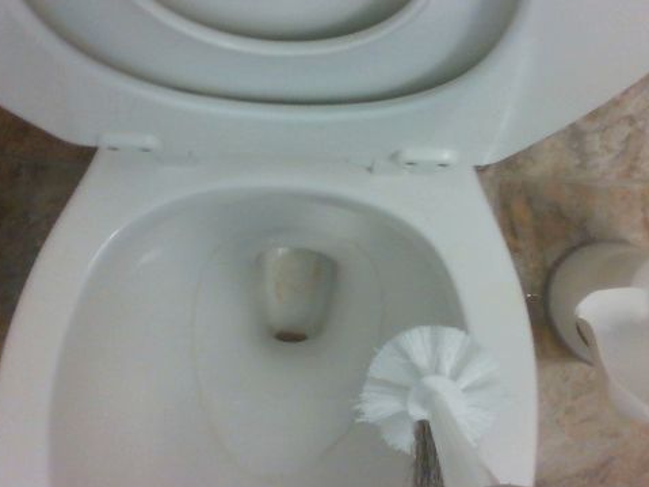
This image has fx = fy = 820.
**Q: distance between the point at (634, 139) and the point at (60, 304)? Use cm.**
65.3

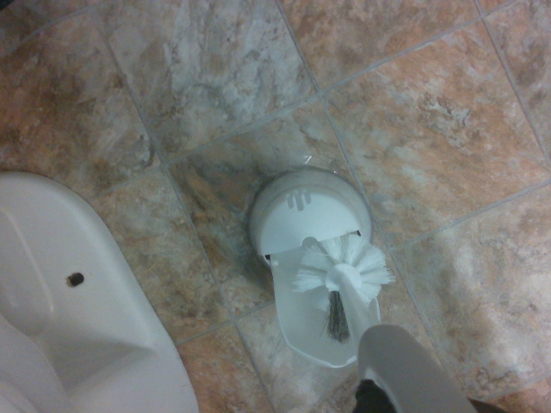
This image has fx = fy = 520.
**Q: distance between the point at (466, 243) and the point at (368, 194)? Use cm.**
11.9

